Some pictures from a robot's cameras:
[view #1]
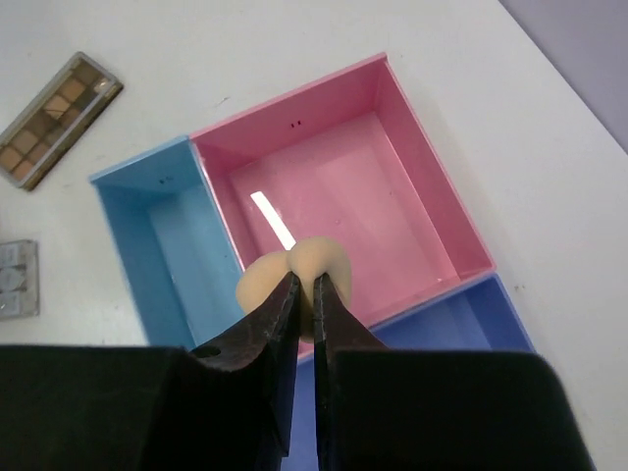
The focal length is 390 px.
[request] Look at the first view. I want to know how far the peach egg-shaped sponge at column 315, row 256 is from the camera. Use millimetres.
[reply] approx. 142 millimeters
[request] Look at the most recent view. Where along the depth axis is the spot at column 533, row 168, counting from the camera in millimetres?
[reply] approx. 323 millimeters
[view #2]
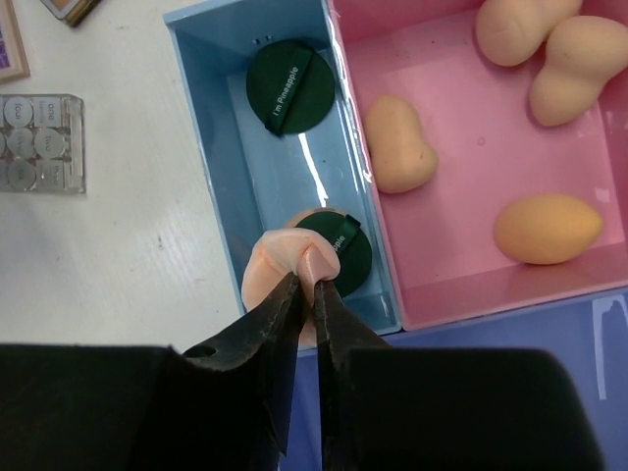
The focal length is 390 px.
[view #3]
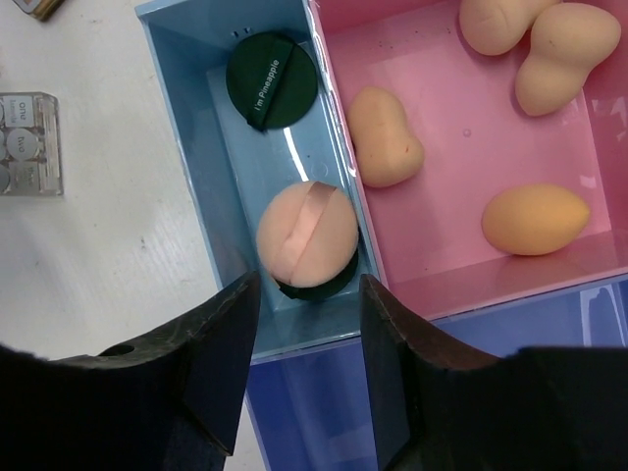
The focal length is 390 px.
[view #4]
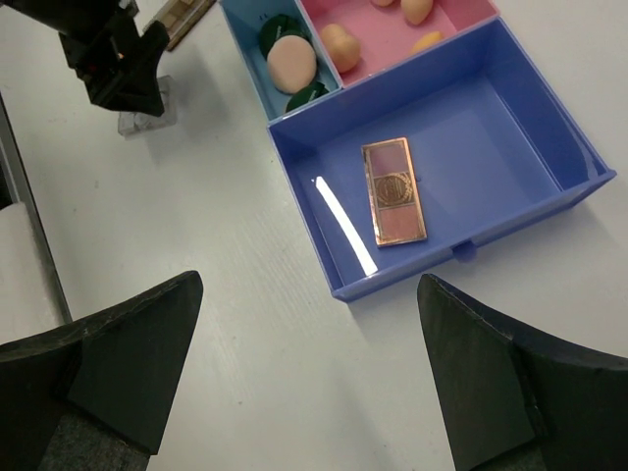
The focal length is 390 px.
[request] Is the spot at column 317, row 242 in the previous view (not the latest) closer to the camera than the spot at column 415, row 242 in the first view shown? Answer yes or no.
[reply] yes
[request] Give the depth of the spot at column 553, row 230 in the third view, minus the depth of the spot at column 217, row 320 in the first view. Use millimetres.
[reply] -117 millimeters
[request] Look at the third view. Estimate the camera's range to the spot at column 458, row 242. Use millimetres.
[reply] approx. 237 millimeters
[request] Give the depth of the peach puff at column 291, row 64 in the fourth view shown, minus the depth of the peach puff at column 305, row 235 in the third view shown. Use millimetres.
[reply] 207 millimeters
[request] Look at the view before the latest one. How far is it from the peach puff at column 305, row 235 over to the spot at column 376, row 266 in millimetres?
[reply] approx. 48 millimeters
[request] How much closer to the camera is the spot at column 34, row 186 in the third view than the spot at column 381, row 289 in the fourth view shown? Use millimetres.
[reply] 115 millimeters
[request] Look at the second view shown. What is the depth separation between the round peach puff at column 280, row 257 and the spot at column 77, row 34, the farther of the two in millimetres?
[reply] approx. 112 millimeters
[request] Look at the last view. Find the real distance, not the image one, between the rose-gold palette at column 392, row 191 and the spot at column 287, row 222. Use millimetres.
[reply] approx. 110 millimeters
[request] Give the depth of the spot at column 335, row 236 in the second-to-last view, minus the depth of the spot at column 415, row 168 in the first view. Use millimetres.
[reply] -99 millimeters
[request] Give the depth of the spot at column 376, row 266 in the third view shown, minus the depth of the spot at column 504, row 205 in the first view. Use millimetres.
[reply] -146 millimeters
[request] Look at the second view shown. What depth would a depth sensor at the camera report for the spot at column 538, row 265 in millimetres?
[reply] approx. 224 millimeters
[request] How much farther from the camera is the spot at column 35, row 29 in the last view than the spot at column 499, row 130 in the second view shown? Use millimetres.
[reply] 329 millimeters
